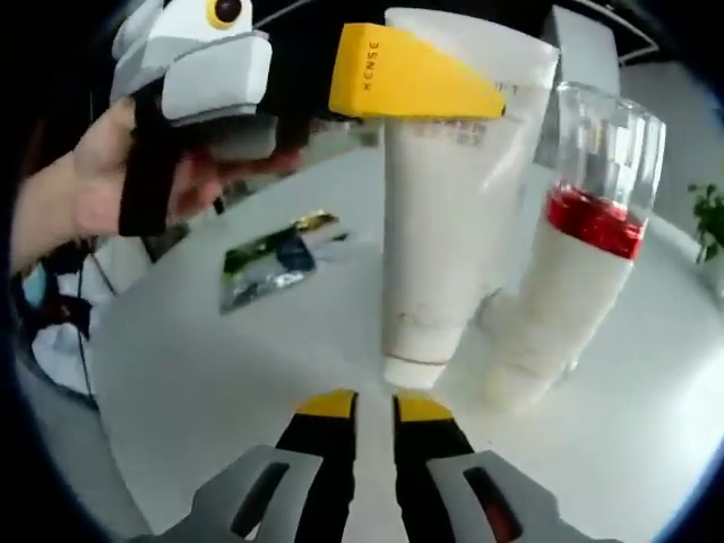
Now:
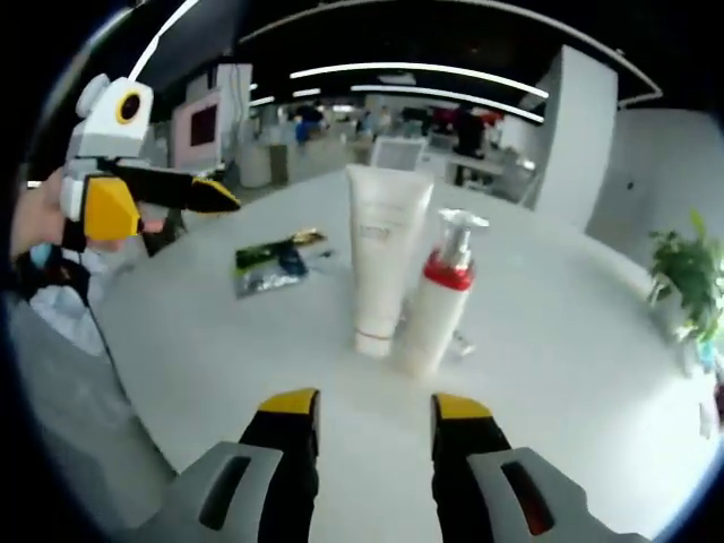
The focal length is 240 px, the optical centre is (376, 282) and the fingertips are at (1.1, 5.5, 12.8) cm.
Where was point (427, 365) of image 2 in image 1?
[528, 394]
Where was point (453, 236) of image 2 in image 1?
[594, 145]
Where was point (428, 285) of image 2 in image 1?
[556, 244]
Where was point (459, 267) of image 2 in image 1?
[617, 206]
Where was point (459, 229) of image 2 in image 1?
[604, 128]
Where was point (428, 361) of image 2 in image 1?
[531, 387]
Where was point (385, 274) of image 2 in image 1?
[466, 224]
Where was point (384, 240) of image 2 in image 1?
[471, 148]
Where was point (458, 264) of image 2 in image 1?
[614, 198]
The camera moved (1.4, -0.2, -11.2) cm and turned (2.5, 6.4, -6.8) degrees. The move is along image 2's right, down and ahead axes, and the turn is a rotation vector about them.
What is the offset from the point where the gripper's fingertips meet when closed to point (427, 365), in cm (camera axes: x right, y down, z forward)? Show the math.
Match in image 1: (528, 394)
Lens distortion: too large to triangulate
Depth ≈ 22.1 cm
Right of the camera ≈ 4.9 cm
Down from the camera ≈ 8.1 cm
From the fingertips = (right, down, depth) − fingertips = (4.9, 8.1, 22.1) − (1.1, 5.5, 12.8) = (3.8, 2.6, 9.3) cm
Is that point where the fingertips would close? no
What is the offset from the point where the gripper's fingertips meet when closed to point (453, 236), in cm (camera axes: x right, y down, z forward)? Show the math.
Match in image 1: (594, 145)
Lens distortion: too large to triangulate
Depth ≈ 15.7 cm
Right of the camera ≈ 5.2 cm
Down from the camera ≈ -3.2 cm
From the fingertips = (right, down, depth) − fingertips = (5.2, -3.2, 15.7) − (1.1, 5.5, 12.8) = (4.1, -8.7, 2.9) cm
Is that point where the fingertips would close? no
